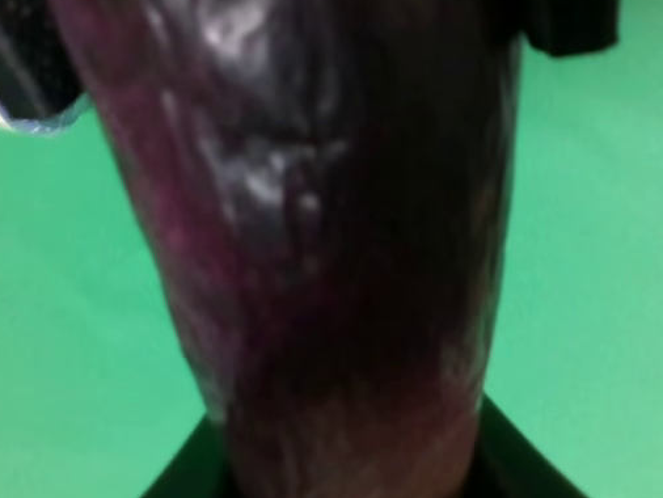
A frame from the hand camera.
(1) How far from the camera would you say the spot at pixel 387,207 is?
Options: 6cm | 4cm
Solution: 6cm
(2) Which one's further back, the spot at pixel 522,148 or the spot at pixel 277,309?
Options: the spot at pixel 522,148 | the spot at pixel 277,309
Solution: the spot at pixel 522,148
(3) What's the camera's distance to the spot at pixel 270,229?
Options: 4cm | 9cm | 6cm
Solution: 6cm
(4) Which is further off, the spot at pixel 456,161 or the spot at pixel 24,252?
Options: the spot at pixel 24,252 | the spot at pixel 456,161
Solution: the spot at pixel 24,252
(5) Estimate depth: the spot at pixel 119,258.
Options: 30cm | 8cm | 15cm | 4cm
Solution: 30cm
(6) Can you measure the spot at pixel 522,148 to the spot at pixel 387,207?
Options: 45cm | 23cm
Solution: 23cm
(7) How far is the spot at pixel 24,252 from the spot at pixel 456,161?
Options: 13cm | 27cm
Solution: 27cm
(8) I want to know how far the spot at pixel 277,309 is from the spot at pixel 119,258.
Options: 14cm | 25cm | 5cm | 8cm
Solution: 25cm
